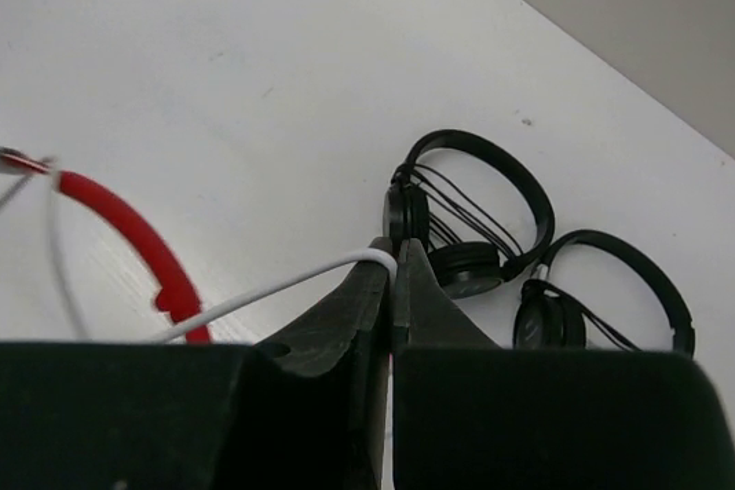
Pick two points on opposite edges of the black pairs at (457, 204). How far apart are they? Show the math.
True size ≈ 13.8 cm
Endpoints: (406, 158), (528, 267)
Apparent size = sqrt((528 - 406)^2 + (267 - 158)^2) = 164 px
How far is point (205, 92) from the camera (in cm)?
50.5
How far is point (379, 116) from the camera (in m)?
0.534
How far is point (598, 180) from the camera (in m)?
0.553
